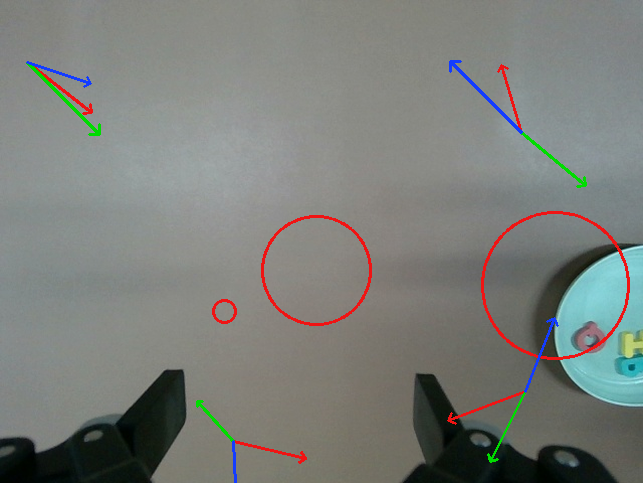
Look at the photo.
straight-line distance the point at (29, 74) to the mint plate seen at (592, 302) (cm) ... 74.3
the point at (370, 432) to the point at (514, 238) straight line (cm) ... 31.5
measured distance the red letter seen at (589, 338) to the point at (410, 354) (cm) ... 21.9
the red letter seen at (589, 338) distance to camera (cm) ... 47.6
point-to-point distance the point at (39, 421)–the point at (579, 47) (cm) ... 84.8
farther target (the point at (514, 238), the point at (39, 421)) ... point at (39, 421)
